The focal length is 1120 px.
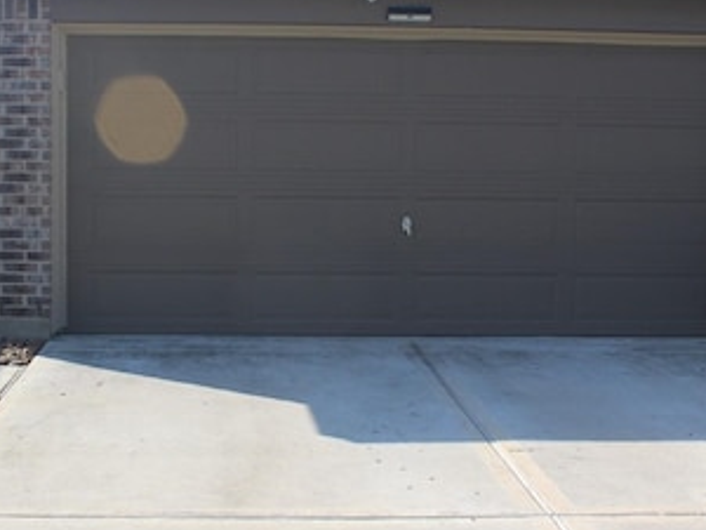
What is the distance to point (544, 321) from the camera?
921cm

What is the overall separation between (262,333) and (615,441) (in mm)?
3414

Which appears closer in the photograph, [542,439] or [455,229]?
[542,439]

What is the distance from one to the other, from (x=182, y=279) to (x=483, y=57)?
299cm

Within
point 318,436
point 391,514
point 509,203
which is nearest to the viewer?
point 391,514

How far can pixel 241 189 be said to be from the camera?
29.1 feet

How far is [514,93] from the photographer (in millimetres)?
9089

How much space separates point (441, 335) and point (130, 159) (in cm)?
285

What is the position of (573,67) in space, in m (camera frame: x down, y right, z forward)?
(-1.59, 1.76, 9.13)

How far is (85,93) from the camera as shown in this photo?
28.6ft

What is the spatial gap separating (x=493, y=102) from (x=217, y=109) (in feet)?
7.23

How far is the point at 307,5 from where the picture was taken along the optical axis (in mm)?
8601

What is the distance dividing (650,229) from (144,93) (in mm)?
4213

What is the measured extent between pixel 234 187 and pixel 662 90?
3538 mm

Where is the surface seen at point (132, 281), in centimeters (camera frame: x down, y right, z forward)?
(13, -175, 887)

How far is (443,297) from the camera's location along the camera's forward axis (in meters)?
9.10

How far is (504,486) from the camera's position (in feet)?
18.0

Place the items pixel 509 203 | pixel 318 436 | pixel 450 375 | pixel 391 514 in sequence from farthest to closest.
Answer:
pixel 509 203 > pixel 450 375 > pixel 318 436 > pixel 391 514

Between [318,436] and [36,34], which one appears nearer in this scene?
[318,436]

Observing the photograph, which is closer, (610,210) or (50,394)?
(50,394)

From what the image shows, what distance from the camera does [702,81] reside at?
365 inches

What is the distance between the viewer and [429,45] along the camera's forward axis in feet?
29.5

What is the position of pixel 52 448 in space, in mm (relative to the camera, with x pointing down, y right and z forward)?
(969, -1585, 5866)
